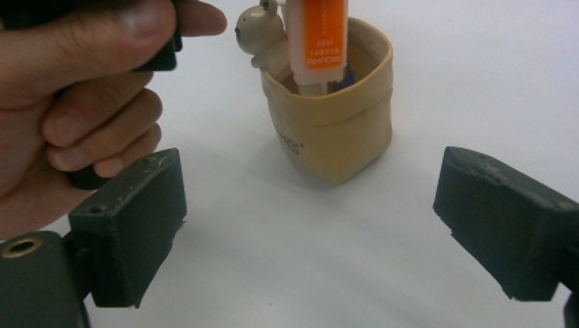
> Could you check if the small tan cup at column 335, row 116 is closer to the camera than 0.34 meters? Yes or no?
Yes.
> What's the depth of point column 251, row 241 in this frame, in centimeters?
18.8 centimeters or so.
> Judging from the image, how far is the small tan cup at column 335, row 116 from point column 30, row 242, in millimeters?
My estimate is 123 millimeters.
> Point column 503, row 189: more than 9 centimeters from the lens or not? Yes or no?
No.
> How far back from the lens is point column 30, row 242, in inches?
Estimated at 2.5 inches.
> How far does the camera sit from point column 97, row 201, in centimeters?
6.6 centimeters or so.
